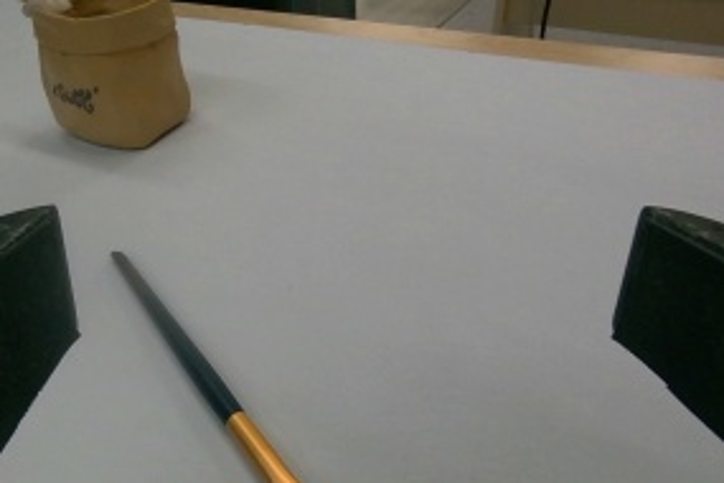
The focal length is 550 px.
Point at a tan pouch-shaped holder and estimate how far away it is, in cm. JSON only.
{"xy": [115, 85], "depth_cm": 29.6}
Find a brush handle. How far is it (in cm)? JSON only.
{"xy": [204, 377], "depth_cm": 18.4}
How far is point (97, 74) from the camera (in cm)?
29.3
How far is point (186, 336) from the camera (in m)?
0.200
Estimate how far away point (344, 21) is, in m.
0.542
